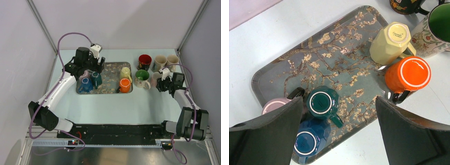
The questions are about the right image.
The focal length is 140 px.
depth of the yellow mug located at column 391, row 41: 300 mm.
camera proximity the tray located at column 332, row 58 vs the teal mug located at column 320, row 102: The teal mug.
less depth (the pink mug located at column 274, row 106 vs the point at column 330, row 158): The pink mug located at column 274, row 106.
